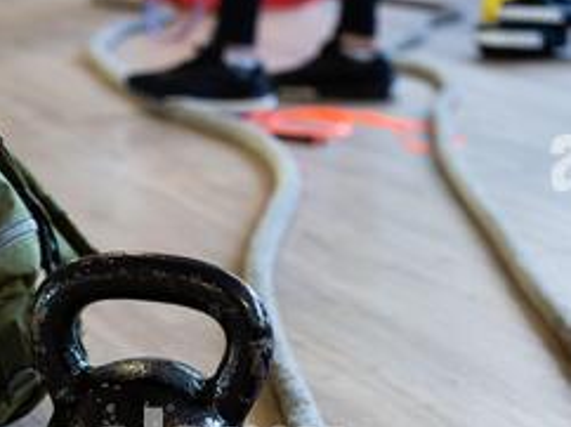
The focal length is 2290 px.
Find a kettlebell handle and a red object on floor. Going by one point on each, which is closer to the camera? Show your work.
Kettlebell handle: at (163, 291), depth: about 216.8 cm
Red object on floor: at (340, 123), depth: about 389.0 cm
Comparison: 216.8 < 389.0
Closer: kettlebell handle
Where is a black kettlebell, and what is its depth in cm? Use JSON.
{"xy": [147, 409], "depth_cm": 217.9}
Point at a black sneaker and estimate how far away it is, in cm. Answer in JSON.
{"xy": [208, 83], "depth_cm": 392.0}
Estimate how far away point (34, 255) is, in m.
2.379
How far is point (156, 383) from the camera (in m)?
2.189
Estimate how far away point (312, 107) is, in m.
4.010
